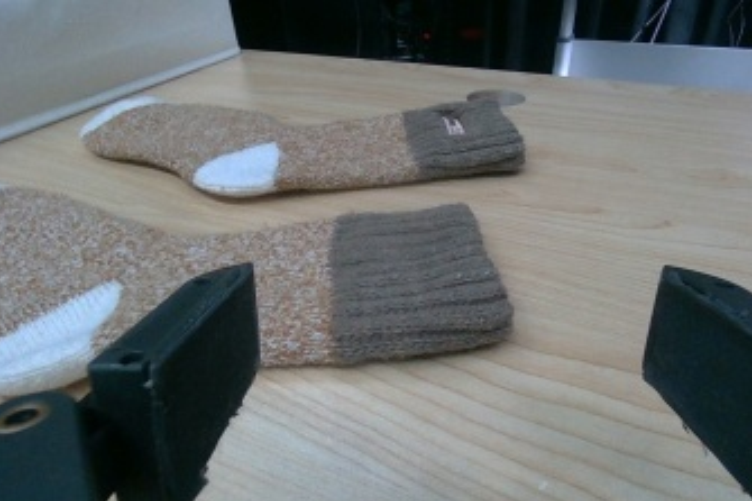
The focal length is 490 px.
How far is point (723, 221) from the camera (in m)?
0.243
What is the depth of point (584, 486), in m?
0.135
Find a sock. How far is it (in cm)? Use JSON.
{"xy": [241, 153], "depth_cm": 30.3}
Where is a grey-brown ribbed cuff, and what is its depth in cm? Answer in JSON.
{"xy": [423, 304], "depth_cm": 17.5}
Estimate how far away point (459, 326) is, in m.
0.167
